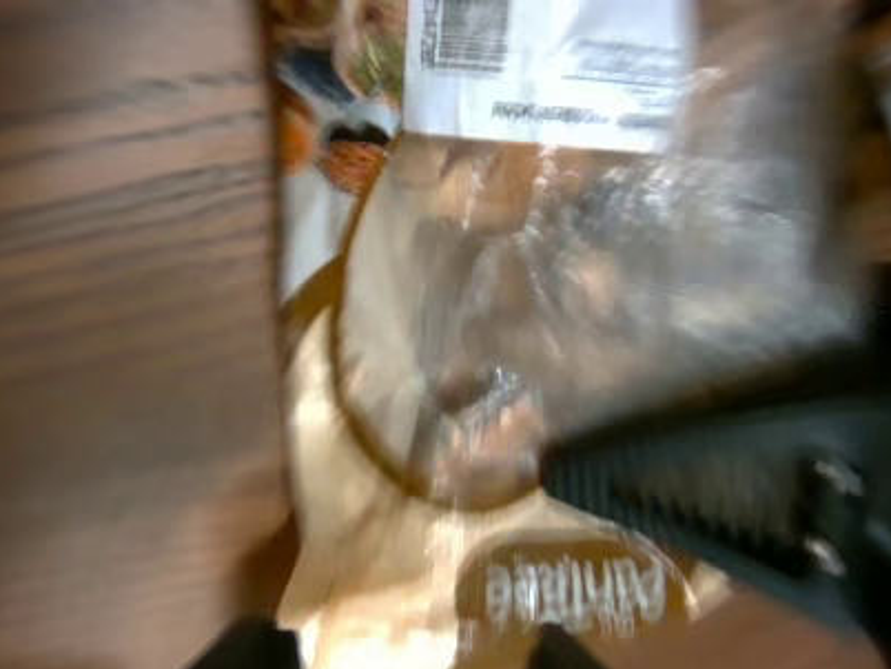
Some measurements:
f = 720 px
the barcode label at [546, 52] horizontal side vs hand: right
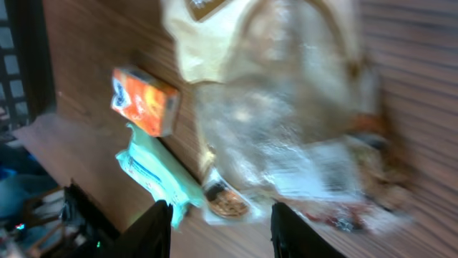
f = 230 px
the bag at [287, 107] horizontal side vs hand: right
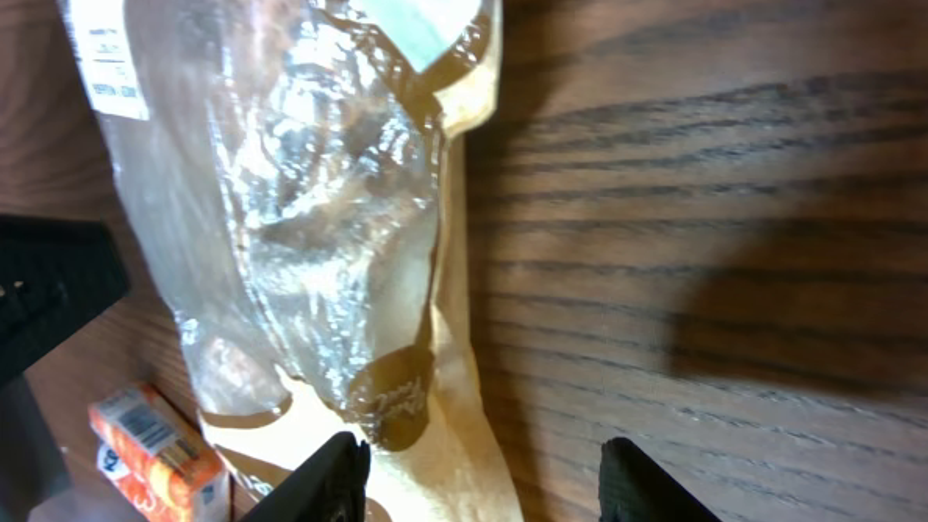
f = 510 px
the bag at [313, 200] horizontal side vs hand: left
